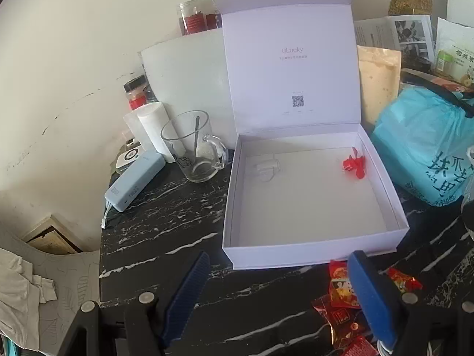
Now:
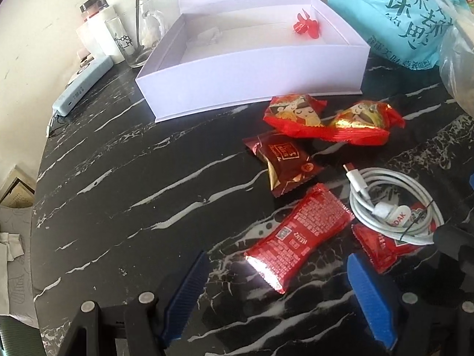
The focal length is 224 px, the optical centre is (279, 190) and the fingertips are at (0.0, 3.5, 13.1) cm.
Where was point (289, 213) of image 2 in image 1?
[340, 353]
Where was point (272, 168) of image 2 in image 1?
[333, 329]
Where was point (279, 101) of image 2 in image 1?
[338, 275]
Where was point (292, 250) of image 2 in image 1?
out of view
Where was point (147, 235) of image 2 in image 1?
out of view
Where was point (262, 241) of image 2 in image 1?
out of view
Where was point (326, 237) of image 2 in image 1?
out of view
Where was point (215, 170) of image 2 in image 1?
[292, 321]
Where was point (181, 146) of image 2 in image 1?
[262, 298]
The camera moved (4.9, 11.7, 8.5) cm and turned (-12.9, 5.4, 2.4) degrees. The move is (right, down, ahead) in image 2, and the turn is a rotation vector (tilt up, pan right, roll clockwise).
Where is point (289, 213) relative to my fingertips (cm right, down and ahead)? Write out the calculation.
Same point in image 1: (340, 353)
Lens distortion: too large to triangulate
Depth by eye ≈ 15.7 cm
Right of the camera = (x - centre x) * depth / focal length = (289 - 279) * 15.7 / 224 = 0.7 cm
Down from the camera = (y - centre y) * depth / focal length = (213 - 190) * 15.7 / 224 = 1.6 cm
Offset = (right, down, depth) - fingertips = (0.7, 1.6, 15.7) - (0.0, 3.5, 13.1) = (0.7, -1.9, 2.6) cm
Between the fingers? no
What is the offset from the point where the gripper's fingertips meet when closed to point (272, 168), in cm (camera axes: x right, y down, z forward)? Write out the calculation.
Same point in image 1: (333, 329)
Lens distortion: too large to triangulate
Depth by eye ≈ 15.4 cm
Right of the camera = (x - centre x) * depth / focal length = (272 - 279) * 15.4 / 224 = -0.5 cm
Down from the camera = (y - centre y) * depth / focal length = (168 - 190) * 15.4 / 224 = -1.5 cm
Offset = (right, down, depth) - fingertips = (-0.5, -1.5, 15.4) - (0.0, 3.5, 13.1) = (-0.5, -5.0, 2.3) cm
Between the fingers? no
